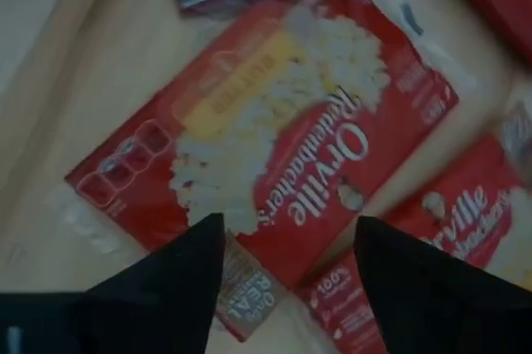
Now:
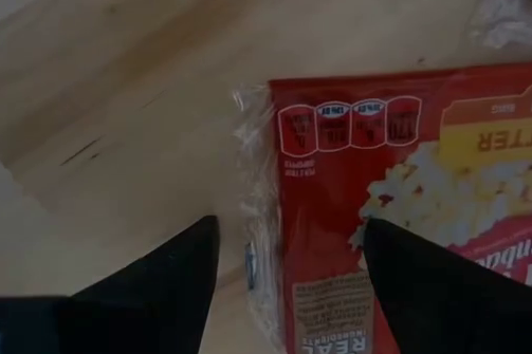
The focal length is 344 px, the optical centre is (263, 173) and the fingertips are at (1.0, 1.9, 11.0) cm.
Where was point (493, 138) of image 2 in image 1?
[221, 101]
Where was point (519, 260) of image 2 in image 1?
[317, 150]
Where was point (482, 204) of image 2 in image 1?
[252, 139]
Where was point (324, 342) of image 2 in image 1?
[237, 299]
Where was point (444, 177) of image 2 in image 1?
[211, 144]
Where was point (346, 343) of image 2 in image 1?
[254, 289]
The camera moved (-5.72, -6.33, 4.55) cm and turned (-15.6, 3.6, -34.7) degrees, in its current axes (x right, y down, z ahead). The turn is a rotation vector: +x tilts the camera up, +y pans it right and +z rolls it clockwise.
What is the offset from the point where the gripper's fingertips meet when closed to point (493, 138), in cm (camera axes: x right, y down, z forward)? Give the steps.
In image 1: (221, 101)
Lens distortion: small
Corrected for the turn = (221, 101) rotated by (15.6, -3.6, 34.7) degrees = (278, -20)
Shift in x = 278 − 493 = -215 px
Pixels from centre = 278 − 263 = 15 px
Depth = (focal length × move right − pixels from centre × move ahead) ÷ shift = (344 × (-5.72) − 15 × 4.55) ÷ (-215) = (-1967.68 − 68.25) ÷ (-215) = -2035.93 ÷ (-215) = 9.5 cm
Right of the camera = (x − centre x) × depth ÷ focal length = (493 − 263) × 9.5 ÷ 344 = 6.4 cm
Down from the camera = (y − centre y) × depth ÷ focal length = (138 − 173) × 9.5 ÷ 344 = -1.0 cm
From the fingertips = (right, down, depth) − fingertips = (6.4, -1.0, 9.5) − (1.0, 1.9, 11.0) = (5.4, -2.9, -1.5) cm
Would the fingertips close on that exact spot? no
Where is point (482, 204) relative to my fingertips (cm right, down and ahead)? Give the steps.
In image 1: (252, 139)
Lens distortion: small
Corrected for the turn = (252, 139) rotated by (15.6, -3.6, 34.7) degrees = (282, 38)
Shift in x = 282 − 482 = -200 px
Pixels from centre = 282 − 263 = 19 px
Depth = (focal length × move right − pixels from centre × move ahead) ÷ shift = (344 × (-5.72) − 19 × 4.55) ÷ (-200) = (-1967.68 − 86.45) ÷ (-200) = -2054.13 ÷ (-200) = 10.3 cm
Right of the camera = (x − centre x) × depth ÷ focal length = (482 − 263) × 10.3 ÷ 344 = 6.6 cm
Down from the camera = (y − centre y) × depth ÷ focal length = (204 − 173) × 10.3 ÷ 344 = 0.9 cm
From the fingertips = (right, down, depth) − fingertips = (6.6, 0.9, 10.3) − (1.0, 1.9, 11.0) = (5.6, -1.0, -0.7) cm
Would the fingertips close on that exact spot? no
